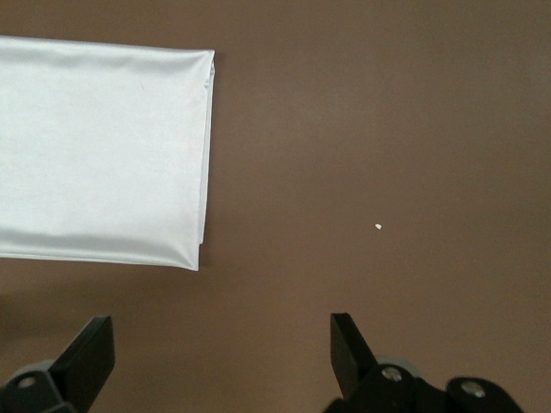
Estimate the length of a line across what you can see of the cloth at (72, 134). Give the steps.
True size ≈ 34.8 cm
Endpoints: (64, 260), (78, 42)
Apparent size = √((78 − 64)² + (260 − 42)²) = 218 px
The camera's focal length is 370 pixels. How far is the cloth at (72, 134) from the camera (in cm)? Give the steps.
Distance = focal length × true size ÷ apparent size = 370 × 34.8 ÷ 218 = 59.1 cm
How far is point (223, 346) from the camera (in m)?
0.617
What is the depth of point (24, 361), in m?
0.609
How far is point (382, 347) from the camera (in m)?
0.624
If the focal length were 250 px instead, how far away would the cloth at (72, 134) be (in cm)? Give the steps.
Distance = focal length × true size ÷ apparent size = 250 × 34.8 ÷ 218 = 39.9 cm
